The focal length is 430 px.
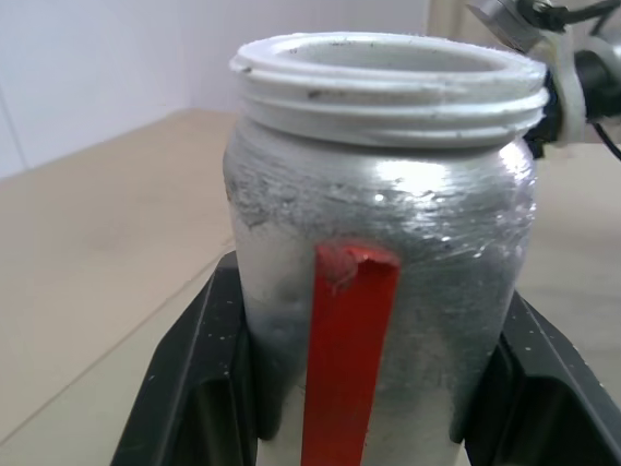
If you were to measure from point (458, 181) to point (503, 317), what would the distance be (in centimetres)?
2.2

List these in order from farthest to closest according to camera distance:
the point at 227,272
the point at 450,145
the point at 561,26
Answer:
1. the point at 561,26
2. the point at 227,272
3. the point at 450,145

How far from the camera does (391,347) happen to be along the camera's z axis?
57 millimetres

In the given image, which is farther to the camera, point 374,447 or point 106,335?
point 106,335

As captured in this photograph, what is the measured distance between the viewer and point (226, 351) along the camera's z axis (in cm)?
6.1

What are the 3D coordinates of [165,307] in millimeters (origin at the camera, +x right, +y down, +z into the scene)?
(-110, 56, 326)

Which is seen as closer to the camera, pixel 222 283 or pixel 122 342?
pixel 222 283

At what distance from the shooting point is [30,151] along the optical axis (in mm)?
625

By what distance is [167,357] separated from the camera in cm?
6.2

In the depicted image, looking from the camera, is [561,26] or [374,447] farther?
[561,26]

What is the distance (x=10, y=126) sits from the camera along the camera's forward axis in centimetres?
59.7

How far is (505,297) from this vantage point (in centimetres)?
6.1

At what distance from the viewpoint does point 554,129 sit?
0.903ft

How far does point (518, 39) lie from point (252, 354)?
0.289 metres

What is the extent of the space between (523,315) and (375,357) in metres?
0.029

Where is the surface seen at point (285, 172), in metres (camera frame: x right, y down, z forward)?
(-0.003, -0.008, 0.056)

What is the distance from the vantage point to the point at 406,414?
0.207 ft

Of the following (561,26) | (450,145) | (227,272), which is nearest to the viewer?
(450,145)

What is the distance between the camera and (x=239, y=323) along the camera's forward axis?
6.6 centimetres

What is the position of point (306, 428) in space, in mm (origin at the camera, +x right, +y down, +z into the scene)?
(-1, 29, 65)

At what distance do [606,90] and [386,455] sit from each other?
0.964 feet

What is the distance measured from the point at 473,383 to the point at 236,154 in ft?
0.161
